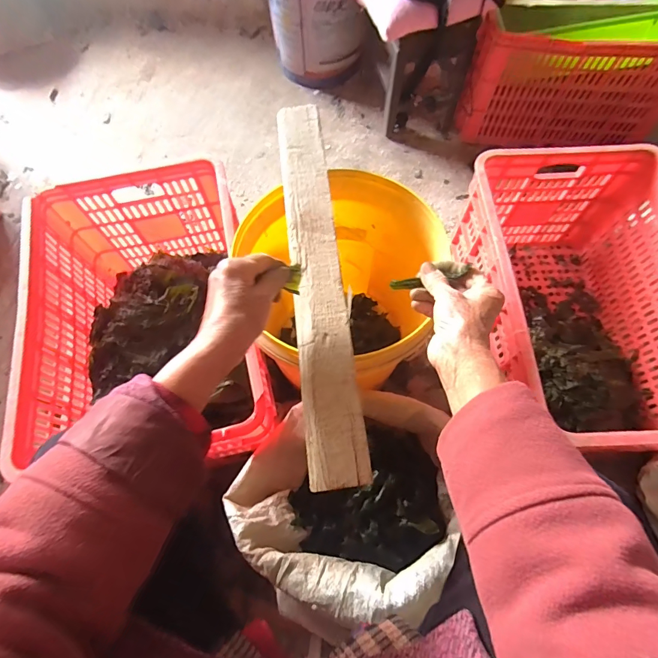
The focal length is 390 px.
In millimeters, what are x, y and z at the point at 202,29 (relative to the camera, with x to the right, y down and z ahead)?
(-456, -1080, 1401)

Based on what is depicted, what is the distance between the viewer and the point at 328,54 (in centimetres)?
118.3

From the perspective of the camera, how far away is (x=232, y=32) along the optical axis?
4.613ft

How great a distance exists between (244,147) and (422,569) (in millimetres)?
1136

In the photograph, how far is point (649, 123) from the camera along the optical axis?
1.075m

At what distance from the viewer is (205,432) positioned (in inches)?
13.25

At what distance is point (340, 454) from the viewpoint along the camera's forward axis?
39.1 centimetres

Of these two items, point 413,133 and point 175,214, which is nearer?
point 175,214

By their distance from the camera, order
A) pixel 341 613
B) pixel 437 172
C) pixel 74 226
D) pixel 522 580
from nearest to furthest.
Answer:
pixel 522 580 → pixel 341 613 → pixel 74 226 → pixel 437 172

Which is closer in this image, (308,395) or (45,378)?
(308,395)

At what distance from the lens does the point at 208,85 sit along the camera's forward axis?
50.07 inches

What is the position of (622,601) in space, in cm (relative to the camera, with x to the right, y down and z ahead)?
(17.1, 15.9, 22.6)

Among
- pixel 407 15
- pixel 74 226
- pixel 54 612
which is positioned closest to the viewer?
pixel 54 612

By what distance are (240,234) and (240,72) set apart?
3.441ft

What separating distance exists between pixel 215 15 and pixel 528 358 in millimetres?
1579

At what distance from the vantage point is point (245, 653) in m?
0.334

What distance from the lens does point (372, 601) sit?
508 mm

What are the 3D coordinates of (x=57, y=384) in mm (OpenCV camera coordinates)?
(-443, 91, 634)

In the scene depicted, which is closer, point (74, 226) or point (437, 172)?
point (74, 226)

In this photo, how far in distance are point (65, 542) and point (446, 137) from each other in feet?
4.219

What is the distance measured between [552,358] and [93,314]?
929mm

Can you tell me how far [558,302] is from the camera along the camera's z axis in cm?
92.4

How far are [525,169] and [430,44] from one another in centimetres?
43.5
